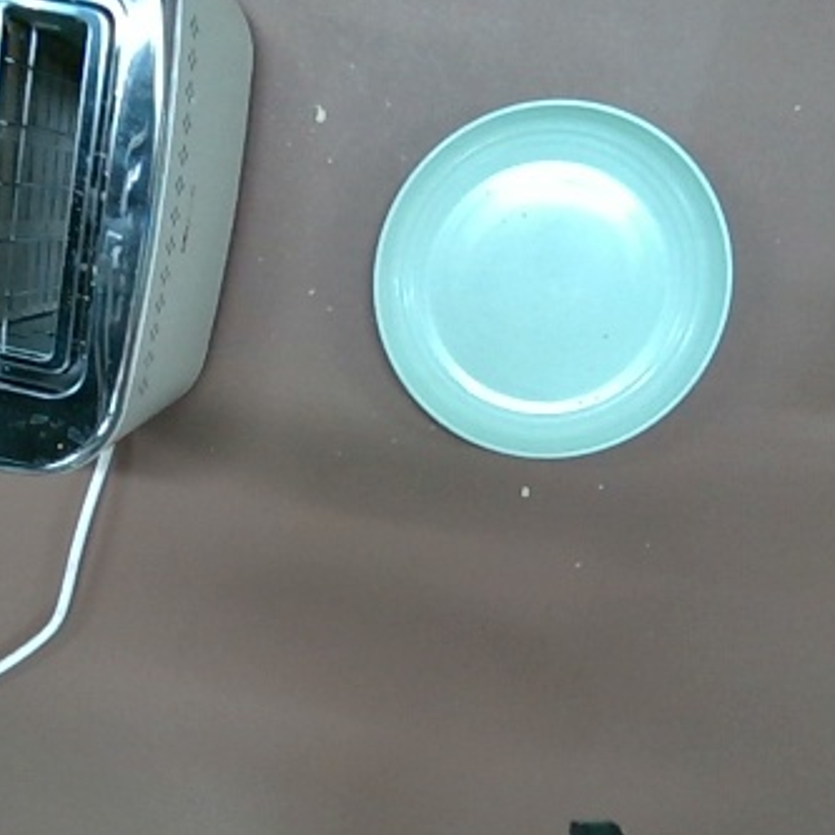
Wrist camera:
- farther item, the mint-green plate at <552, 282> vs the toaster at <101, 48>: The mint-green plate.
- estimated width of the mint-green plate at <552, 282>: 19.8 centimeters.
